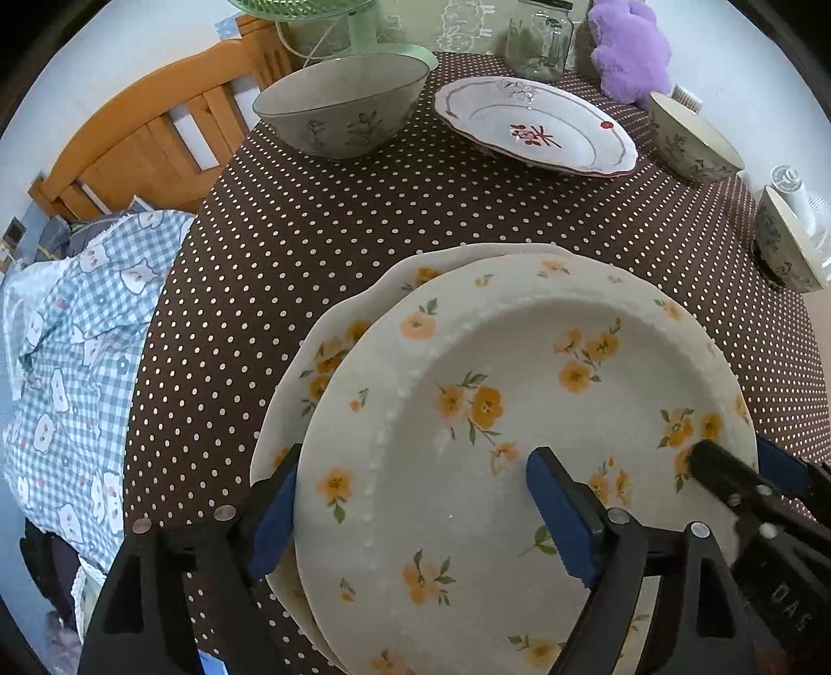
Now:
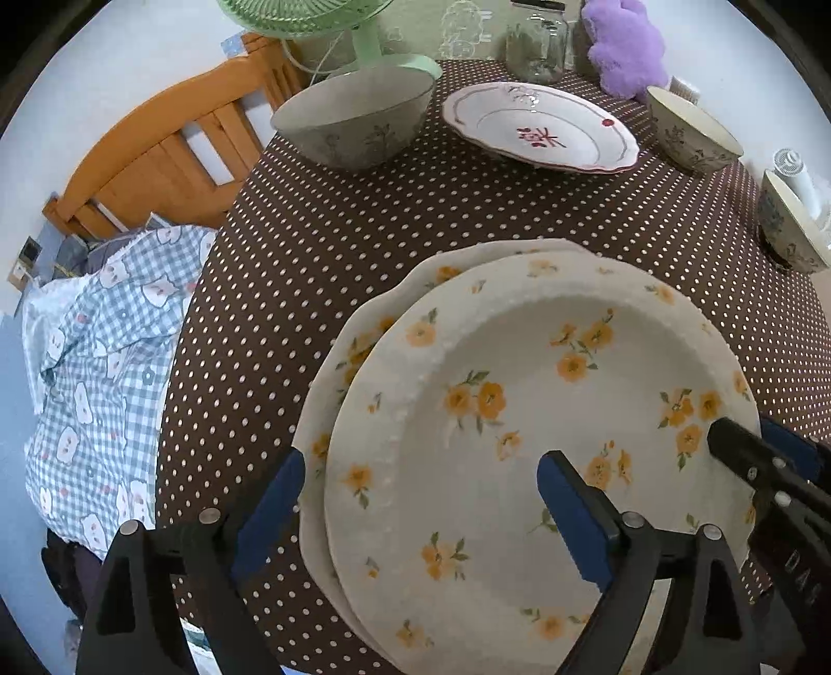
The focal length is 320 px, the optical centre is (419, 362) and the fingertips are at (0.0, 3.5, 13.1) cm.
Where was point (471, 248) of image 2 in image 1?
[453, 249]
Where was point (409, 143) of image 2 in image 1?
[396, 133]
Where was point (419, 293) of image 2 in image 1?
[396, 294]
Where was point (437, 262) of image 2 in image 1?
[417, 262]
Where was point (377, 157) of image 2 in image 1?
[361, 146]
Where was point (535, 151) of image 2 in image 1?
[528, 149]
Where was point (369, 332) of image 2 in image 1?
[337, 337]
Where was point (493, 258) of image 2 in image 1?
[476, 260]
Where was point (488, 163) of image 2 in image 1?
[478, 158]
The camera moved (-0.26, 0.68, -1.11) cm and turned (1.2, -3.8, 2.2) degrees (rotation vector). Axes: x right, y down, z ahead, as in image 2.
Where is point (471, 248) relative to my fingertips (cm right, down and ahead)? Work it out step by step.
Match in image 1: (453, 249)
Lens distortion: small
Without the rotation = (453, 249) rotated by (-1.2, 3.8, -2.2) degrees = (470, 254)
Parallax in y = 254 - 248 = 6 px, too small to triangulate
Depth by eye: about 14.2 cm
Right of the camera: about 2.4 cm
Down from the camera: about -5.3 cm
Offset = (right, down, depth) - fingertips = (2.4, -5.3, 14.2) - (0.0, 3.5, 13.1) = (2.4, -8.8, 1.1) cm
Between the fingers? no
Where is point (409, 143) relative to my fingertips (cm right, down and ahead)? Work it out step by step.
Match in image 1: (396, 133)
Lens distortion: too large to triangulate
Depth by eye: about 19.7 cm
Right of the camera: about -0.7 cm
Down from the camera: about -16.3 cm
Offset = (right, down, depth) - fingertips = (-0.7, -16.3, 19.7) - (0.0, 3.5, 13.1) = (-0.7, -19.8, 6.6) cm
Between the fingers? no
